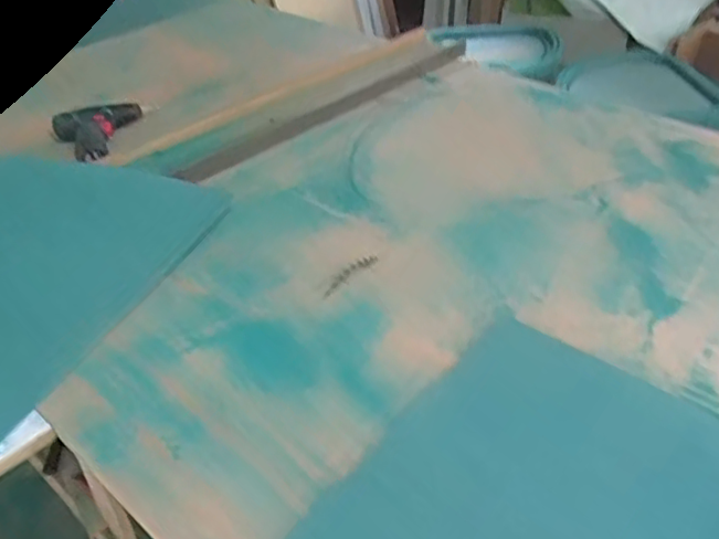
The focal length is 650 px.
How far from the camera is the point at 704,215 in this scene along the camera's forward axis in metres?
1.023

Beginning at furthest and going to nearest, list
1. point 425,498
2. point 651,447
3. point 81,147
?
point 81,147 > point 651,447 > point 425,498

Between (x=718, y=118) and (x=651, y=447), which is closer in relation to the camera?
(x=651, y=447)

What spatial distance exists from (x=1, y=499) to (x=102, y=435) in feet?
3.298

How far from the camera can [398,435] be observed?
69.6 centimetres

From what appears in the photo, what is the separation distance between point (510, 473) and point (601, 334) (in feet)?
0.855

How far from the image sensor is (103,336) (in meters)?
0.848

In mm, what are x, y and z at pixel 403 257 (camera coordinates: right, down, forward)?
(65, -17, 959)

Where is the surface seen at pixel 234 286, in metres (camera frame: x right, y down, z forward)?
(-0.175, 0.024, 0.916)

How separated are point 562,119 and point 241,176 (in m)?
0.663

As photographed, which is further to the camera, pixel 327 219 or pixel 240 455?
pixel 327 219

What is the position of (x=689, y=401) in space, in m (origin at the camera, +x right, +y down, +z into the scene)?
(0.372, 0.149, 0.739)

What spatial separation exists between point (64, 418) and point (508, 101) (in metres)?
1.077

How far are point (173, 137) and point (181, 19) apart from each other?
62.6cm

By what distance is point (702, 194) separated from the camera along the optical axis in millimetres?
1064

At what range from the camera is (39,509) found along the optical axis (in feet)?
4.787

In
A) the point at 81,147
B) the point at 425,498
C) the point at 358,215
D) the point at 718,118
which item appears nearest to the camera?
the point at 425,498

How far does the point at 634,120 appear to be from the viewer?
1.271 metres

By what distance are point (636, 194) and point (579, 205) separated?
110 millimetres

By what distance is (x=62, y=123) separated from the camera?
48.53 inches

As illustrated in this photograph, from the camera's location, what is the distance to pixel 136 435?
2.346 feet

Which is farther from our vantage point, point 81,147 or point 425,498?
point 81,147

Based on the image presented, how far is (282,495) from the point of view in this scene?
0.658 m
